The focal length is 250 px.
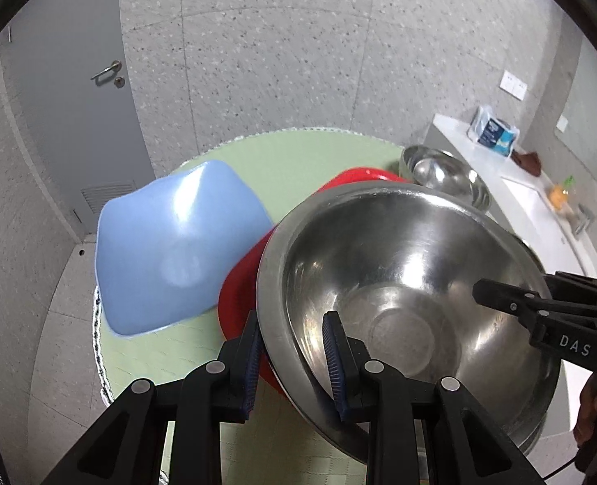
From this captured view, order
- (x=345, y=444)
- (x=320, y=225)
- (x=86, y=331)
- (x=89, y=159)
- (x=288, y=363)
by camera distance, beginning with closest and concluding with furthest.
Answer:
(x=345, y=444) → (x=288, y=363) → (x=320, y=225) → (x=89, y=159) → (x=86, y=331)

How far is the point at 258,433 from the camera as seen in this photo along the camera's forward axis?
160 millimetres

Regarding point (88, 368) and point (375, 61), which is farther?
point (88, 368)

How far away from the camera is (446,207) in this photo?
0.607 ft

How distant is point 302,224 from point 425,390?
11.3 cm

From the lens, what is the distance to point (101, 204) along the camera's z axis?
0.918 meters

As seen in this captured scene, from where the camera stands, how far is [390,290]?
204mm

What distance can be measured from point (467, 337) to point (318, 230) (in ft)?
0.541

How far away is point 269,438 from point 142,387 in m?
0.151

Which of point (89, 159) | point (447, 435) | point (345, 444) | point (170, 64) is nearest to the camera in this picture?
point (447, 435)

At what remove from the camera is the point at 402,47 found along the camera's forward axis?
0.488 m

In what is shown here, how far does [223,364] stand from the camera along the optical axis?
74 mm

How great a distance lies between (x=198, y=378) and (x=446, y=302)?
21.3cm

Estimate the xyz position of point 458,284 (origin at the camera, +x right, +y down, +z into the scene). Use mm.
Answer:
(146, 37, 197)

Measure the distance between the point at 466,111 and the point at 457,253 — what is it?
2.452 ft

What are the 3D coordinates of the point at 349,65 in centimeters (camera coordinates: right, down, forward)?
(13.9, -47.9, 55.5)

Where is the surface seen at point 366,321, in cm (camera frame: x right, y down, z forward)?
(5.4, 6.1, 18.7)

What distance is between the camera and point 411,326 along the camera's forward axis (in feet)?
0.626

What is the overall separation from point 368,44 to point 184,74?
19.65 inches

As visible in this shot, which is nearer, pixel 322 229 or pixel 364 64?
pixel 322 229

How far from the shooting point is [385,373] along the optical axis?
6.9 centimetres

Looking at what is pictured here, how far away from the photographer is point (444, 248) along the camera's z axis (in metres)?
0.199

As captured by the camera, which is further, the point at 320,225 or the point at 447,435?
the point at 320,225
